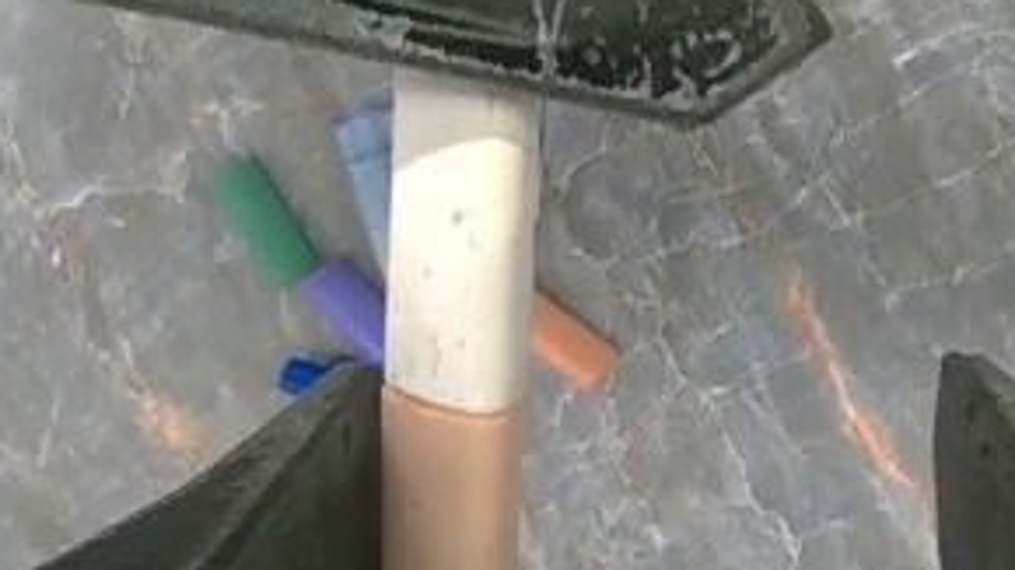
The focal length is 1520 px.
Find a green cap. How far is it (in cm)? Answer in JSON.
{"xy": [253, 204], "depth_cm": 35.2}
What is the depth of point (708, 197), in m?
0.33
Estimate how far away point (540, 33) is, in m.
0.11
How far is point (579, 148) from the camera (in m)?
0.33
